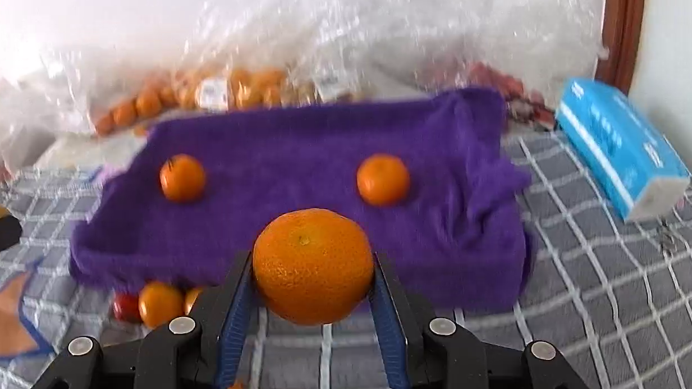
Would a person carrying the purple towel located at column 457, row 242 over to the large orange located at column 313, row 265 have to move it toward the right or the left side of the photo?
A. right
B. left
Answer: B
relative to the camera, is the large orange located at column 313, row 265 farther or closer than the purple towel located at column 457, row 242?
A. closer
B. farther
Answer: A
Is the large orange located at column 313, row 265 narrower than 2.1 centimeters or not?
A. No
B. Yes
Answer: A
